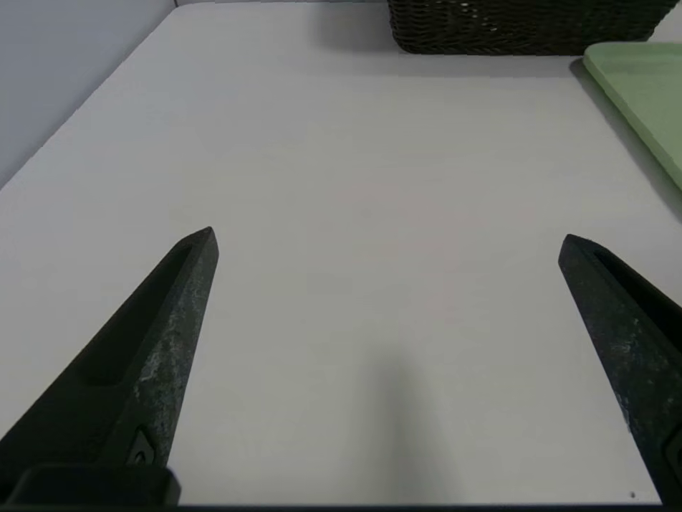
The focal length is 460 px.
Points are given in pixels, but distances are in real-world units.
Now find how far point (347, 488) is from point (493, 479).

2.1 in.

I'd like the distance from the camera to point (112, 391).

2.8 in.

Estimate the camera's range to point (350, 160).

12.3 in.

What's the 3D distance point (112, 391) to point (350, 493)?

4.6 in.

Length of the straight line joining point (350, 160) and point (133, 165)?

5.8 in.

Give the depth of point (347, 488) relative to the camera.

6.4 in.

Could you estimate how far point (133, 165) is from the camera?

12.5 in.

Compared with point (350, 493), is point (498, 160) farther from the camera?

Yep.

